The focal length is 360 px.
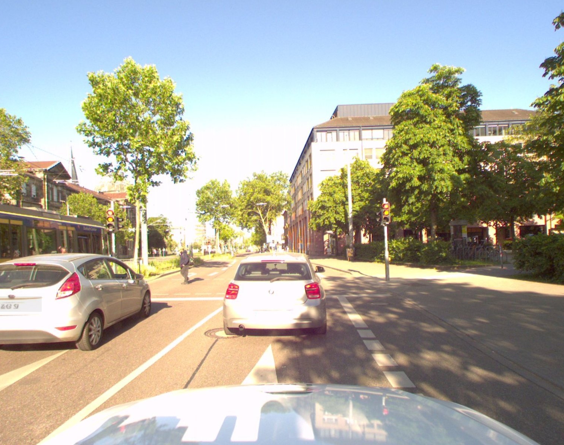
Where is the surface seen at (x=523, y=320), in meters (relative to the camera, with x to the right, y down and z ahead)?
(4.47, 1.80, 6.65)

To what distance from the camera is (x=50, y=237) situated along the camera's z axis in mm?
16449

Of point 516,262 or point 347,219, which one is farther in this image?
point 347,219

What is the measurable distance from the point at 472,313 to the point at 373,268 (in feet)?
47.5

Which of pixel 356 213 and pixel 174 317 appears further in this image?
pixel 356 213

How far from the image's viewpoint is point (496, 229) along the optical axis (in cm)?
5857

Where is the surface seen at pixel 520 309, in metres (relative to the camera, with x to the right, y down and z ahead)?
(5.11, 1.86, 7.72)

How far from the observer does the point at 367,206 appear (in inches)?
1219

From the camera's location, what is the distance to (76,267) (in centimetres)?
539

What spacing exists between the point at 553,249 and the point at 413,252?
1143 centimetres

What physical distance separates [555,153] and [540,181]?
1591mm

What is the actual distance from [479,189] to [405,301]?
44.8 ft

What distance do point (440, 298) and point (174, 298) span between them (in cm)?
760

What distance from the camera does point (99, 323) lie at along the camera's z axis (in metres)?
5.55

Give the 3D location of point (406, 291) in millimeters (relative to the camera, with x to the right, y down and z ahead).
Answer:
(4012, 2208, 11625)

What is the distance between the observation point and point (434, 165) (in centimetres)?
2023

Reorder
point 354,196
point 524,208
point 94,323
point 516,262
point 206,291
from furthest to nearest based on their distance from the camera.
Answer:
point 354,196
point 524,208
point 516,262
point 206,291
point 94,323

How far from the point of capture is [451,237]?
85.4 ft

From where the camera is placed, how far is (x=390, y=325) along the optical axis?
6610 millimetres

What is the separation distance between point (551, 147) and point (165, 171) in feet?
56.2

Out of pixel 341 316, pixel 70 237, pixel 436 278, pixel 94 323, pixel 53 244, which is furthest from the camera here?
pixel 70 237

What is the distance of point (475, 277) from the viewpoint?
14.3m

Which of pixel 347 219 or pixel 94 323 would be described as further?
pixel 347 219
